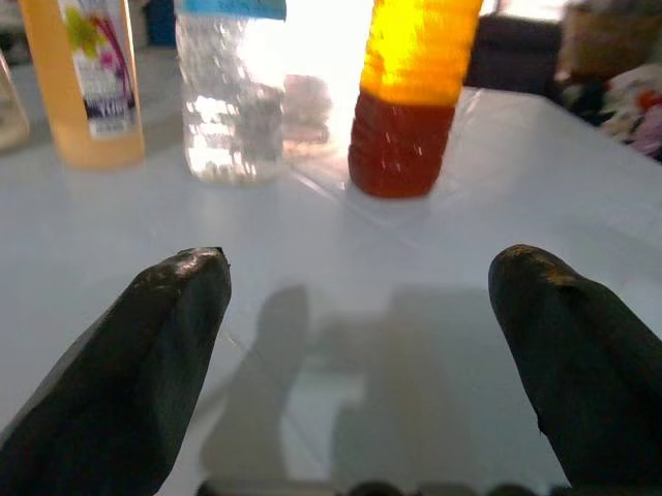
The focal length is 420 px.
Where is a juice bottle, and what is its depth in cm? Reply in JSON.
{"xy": [421, 38], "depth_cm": 21.9}
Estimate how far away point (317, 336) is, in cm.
15.8
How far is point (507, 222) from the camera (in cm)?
25.0
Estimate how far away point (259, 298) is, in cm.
17.5
